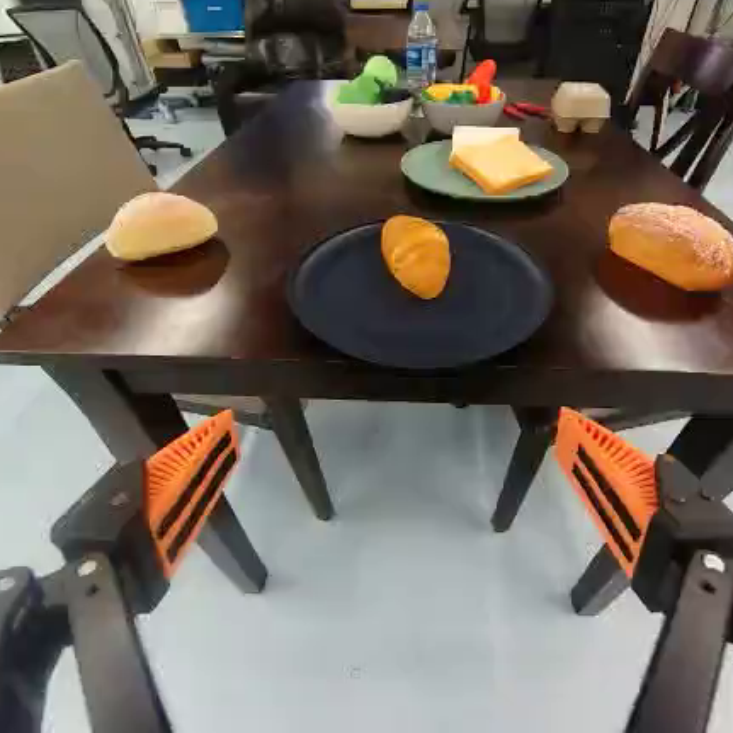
**How far apart are the bun and the loaf in real space, point to point?
[A] 52.9cm [B] 25.6cm**
A

**Camera-wise, the brown wooden table or the golden croissant, which is closer?
[A] the brown wooden table [B] the golden croissant**
B

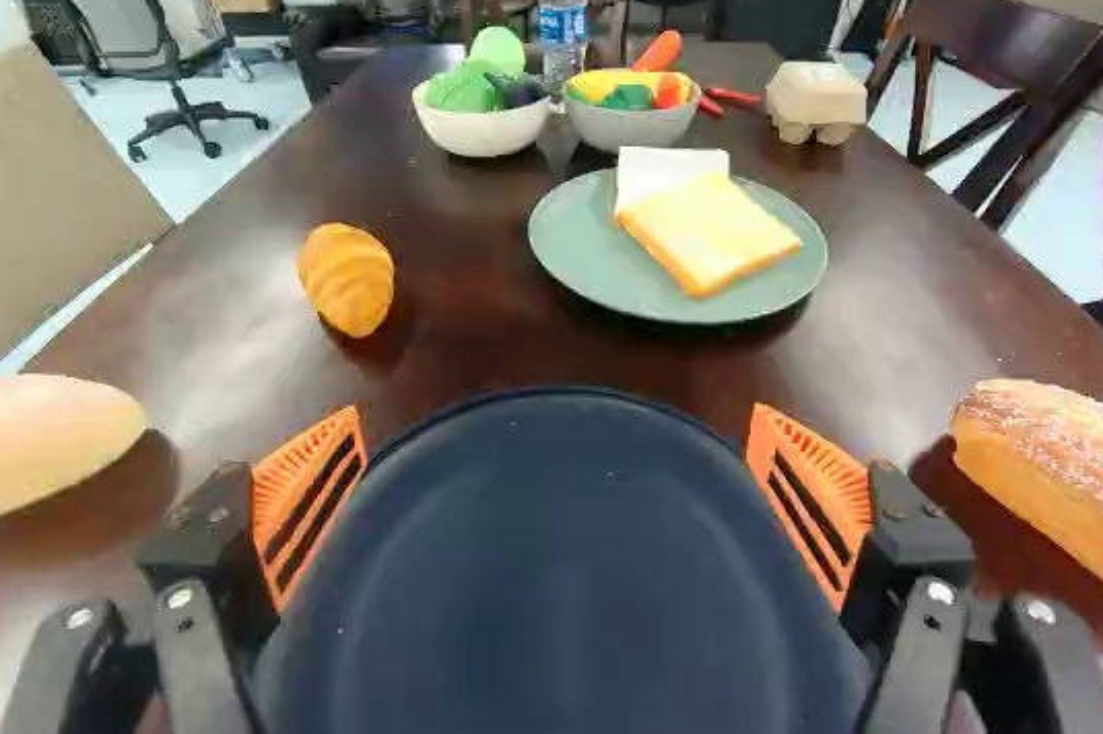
**How far apart are the green plate at x=578, y=250 and the empty dark blue plate at x=557, y=613 in real space, point to point?
[A] 15.5cm [B] 28.8cm**
B

**Camera-wise, the sugared loaf or the dark table, which is closer?
[A] the sugared loaf [B] the dark table**
A

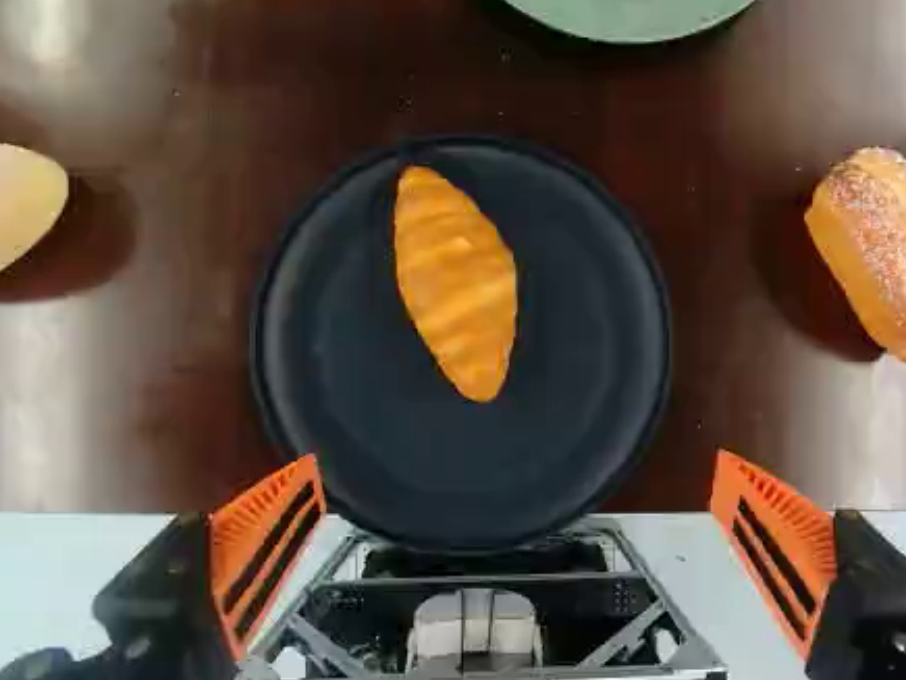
**How far apart are the speckled bun and the dark plate at x=341, y=348 in real space, point to point?
[A] 48.5cm [B] 70.6cm [C] 33.3cm**
C

**Camera-wise, the black plate at x=593, y=369 or the croissant, which is closer?
[A] the black plate [B] the croissant**
B

